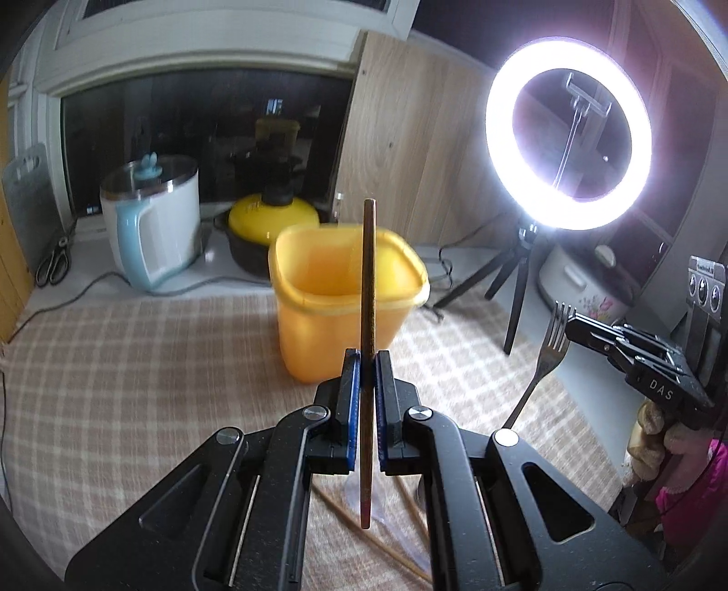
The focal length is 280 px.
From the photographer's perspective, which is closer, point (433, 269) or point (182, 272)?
point (182, 272)

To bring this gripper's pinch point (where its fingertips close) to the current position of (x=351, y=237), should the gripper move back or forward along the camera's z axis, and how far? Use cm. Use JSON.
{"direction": "forward", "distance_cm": 18.3}

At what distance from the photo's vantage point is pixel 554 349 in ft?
0.656

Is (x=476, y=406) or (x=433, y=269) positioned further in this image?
(x=433, y=269)

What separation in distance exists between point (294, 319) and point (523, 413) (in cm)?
34.7

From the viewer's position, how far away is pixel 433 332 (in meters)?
0.427

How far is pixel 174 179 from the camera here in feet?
0.971

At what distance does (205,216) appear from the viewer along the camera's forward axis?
500 millimetres

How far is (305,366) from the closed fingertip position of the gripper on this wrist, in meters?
0.168

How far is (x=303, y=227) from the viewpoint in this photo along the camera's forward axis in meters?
0.285

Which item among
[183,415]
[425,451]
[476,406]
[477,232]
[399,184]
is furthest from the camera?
[477,232]

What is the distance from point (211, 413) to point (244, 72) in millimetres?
536

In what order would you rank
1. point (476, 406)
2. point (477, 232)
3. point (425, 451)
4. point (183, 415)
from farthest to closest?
point (477, 232) > point (476, 406) > point (183, 415) > point (425, 451)

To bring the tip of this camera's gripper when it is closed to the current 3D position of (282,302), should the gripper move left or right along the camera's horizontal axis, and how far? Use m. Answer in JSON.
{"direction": "left", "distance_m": 0.065}

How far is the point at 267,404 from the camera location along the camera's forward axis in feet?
0.899

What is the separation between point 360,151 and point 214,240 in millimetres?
314

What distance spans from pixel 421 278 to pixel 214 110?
0.477m

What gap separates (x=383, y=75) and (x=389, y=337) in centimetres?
43.0

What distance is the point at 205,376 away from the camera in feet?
0.896

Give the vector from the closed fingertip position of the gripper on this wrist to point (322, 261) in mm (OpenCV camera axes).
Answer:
(-47, -67, 189)

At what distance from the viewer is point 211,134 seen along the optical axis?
16.44 inches

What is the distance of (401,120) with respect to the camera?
1.457ft

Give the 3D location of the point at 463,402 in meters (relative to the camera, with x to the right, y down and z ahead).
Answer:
(0.133, 0.151, 0.336)

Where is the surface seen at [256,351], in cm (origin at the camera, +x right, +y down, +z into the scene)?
(-13.2, 7.7, 32.1)

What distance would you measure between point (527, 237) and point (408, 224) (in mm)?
277

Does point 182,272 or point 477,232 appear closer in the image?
point 182,272

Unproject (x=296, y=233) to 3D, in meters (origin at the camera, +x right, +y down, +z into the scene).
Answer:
(-0.069, -0.057, 0.280)
